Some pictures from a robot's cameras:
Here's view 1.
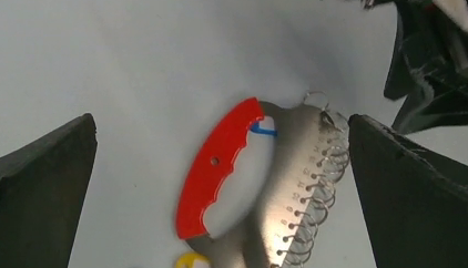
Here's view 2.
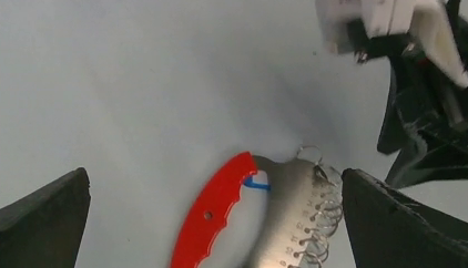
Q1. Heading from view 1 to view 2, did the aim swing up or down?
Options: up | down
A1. up

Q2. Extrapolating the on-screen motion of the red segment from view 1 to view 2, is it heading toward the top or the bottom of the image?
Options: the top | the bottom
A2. the bottom

